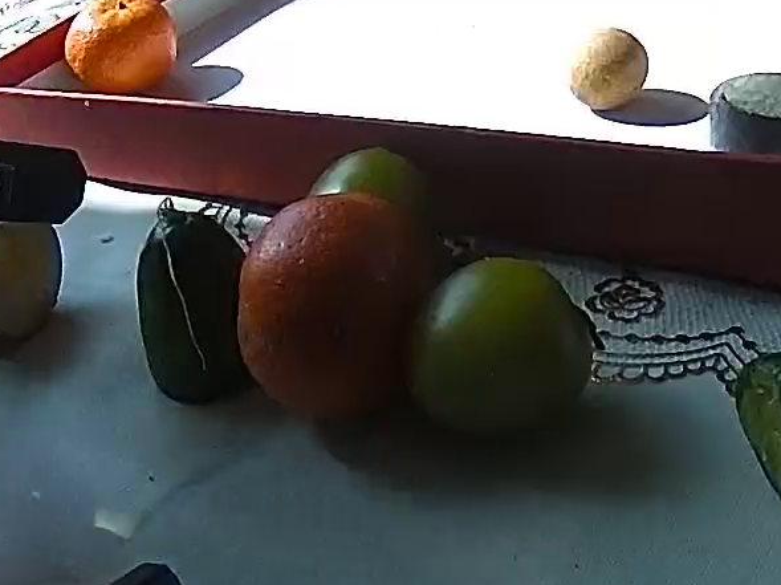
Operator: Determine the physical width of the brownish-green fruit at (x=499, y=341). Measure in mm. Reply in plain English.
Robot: Side to side, the width of the brownish-green fruit at (x=499, y=341) is about 33mm.
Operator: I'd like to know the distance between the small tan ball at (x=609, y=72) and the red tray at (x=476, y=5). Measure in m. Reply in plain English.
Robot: A string stretched from the small tan ball at (x=609, y=72) to the red tray at (x=476, y=5) would measure 0.115m.
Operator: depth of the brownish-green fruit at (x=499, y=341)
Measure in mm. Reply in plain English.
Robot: The brownish-green fruit at (x=499, y=341) has a depth from the camera of 181mm.
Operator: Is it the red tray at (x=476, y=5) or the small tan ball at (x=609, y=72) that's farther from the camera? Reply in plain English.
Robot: Seen from the camera, of the red tray at (x=476, y=5) and the small tan ball at (x=609, y=72) the further one is the red tray.
